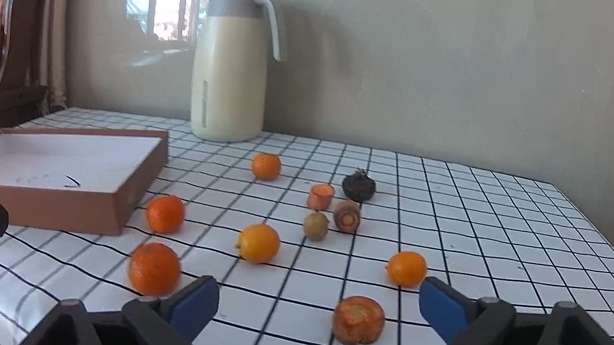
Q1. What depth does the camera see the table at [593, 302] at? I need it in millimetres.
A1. 283 millimetres

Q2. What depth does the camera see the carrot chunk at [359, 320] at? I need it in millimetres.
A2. 224 millimetres

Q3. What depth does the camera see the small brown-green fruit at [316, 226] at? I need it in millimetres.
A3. 340 millimetres

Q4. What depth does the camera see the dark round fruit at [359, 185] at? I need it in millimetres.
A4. 439 millimetres

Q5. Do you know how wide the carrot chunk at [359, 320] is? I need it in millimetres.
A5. 36 millimetres

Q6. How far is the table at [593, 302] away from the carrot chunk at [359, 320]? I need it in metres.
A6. 0.271 metres

